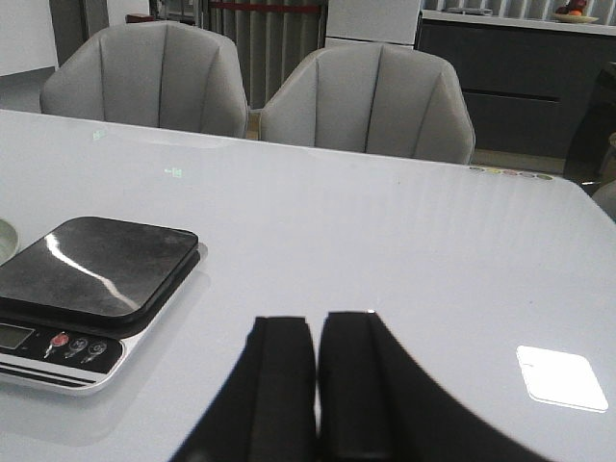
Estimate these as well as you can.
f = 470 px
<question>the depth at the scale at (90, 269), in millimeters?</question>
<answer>~400 millimeters.</answer>
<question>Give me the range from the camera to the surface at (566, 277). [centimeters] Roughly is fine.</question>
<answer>~53 centimeters.</answer>
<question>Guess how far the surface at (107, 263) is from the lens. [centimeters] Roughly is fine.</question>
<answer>~41 centimeters.</answer>
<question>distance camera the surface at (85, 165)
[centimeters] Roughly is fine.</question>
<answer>~73 centimeters.</answer>
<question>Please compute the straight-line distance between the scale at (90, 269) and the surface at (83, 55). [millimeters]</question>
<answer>~948 millimeters.</answer>
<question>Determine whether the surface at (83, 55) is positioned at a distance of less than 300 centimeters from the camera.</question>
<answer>Yep.</answer>
